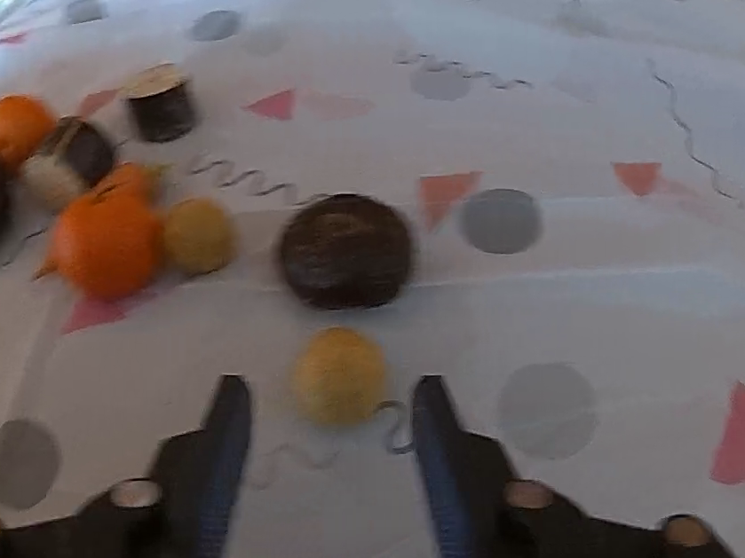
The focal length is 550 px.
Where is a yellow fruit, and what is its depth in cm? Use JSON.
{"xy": [340, 373], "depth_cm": 14.4}
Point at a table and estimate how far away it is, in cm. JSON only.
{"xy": [653, 247], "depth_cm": 17.6}
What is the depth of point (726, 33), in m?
0.240
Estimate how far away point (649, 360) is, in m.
0.150
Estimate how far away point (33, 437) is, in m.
0.152
